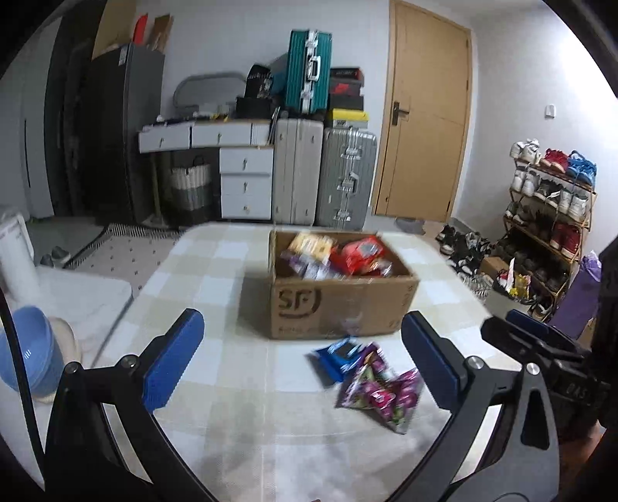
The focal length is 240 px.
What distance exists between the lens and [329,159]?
68.54 inches

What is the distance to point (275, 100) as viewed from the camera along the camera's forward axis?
1.727 m

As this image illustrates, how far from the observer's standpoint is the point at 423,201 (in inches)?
103.75

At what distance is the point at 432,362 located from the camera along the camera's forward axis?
7.8 cm

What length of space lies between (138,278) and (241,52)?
2023mm

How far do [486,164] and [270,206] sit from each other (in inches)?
99.35

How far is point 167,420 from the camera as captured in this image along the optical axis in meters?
0.222

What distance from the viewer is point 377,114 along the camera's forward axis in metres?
2.123

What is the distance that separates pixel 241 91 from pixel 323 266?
194.1 cm

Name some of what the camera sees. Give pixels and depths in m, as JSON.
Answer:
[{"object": "cardboard box", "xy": [340, 305], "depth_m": 0.355}, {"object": "purple packet", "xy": [381, 390], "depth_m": 0.273}, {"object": "blue packet", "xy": [339, 357], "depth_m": 0.327}, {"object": "table", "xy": [216, 386], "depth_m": 0.295}]

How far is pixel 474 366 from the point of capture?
0.061 m

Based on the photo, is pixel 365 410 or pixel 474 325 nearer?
pixel 365 410

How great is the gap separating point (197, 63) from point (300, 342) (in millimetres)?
2366

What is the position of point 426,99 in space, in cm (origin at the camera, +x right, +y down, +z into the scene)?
(139.6, -162.7, 205.5)

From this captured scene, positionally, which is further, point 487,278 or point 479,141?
point 479,141

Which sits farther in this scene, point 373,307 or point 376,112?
point 376,112

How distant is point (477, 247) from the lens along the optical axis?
6.225 ft

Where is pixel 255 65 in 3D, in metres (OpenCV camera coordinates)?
(-0.397, -1.465, 1.524)
